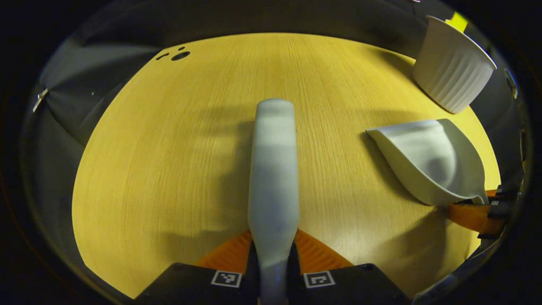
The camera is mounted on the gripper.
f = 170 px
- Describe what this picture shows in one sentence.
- A gripper with orange fingers holds a long, pale object over a yellowish wooden table, with a pale dustpan and a ridged white container on the right.
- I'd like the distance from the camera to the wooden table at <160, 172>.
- Approximately 17.8 centimetres
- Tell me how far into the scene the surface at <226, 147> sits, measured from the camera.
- Approximately 19.5 centimetres
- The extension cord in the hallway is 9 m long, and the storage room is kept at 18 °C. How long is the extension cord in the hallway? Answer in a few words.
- 9 m
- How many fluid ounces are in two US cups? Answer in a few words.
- 16 fluid ounces
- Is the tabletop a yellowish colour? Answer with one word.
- Yes
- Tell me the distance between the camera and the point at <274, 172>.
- Approximately 11.3 centimetres
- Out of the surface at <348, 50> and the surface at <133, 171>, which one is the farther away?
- The surface at <348, 50>
